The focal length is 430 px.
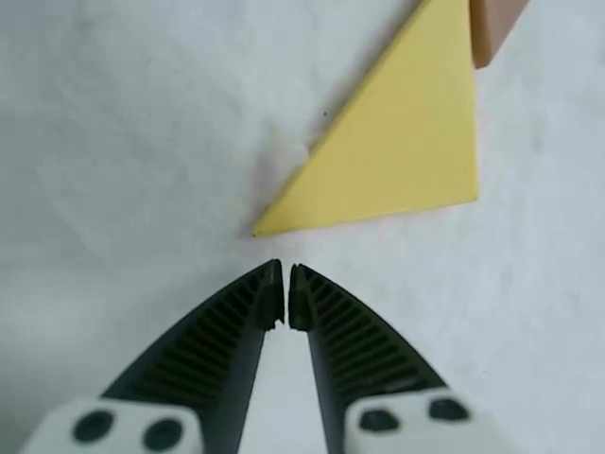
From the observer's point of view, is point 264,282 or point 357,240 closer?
point 264,282

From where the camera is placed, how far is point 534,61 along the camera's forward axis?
14.8 centimetres

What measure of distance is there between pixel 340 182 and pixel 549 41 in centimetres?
8.7

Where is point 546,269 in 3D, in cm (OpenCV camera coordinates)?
(9.2, 1.8, 16.0)

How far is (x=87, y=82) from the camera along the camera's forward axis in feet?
0.431

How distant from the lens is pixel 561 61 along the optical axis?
149mm

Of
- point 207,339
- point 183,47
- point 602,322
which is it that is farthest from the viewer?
point 602,322

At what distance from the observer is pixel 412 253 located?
0.502 ft

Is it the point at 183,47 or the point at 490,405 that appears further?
the point at 490,405

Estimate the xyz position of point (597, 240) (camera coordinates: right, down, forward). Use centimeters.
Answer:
(11.2, 0.8, 16.1)

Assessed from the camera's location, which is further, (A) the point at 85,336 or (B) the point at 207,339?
(A) the point at 85,336

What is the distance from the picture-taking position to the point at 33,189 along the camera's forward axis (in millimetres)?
133

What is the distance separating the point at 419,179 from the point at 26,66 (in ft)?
0.414

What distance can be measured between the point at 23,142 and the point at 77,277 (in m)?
0.044

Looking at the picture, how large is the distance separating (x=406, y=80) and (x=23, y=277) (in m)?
0.136

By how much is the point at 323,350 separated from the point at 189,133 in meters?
0.081

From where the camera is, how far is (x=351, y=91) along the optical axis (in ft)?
0.460

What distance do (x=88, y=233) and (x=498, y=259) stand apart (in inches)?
5.56

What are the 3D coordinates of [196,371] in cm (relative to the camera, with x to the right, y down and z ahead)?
(-2.1, 3.2, 9.1)

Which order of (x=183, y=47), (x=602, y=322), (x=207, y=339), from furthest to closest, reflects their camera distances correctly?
1. (x=602, y=322)
2. (x=183, y=47)
3. (x=207, y=339)

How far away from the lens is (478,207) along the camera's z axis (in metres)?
0.153

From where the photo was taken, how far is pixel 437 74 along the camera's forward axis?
0.138 meters

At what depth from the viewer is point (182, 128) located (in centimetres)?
13.6
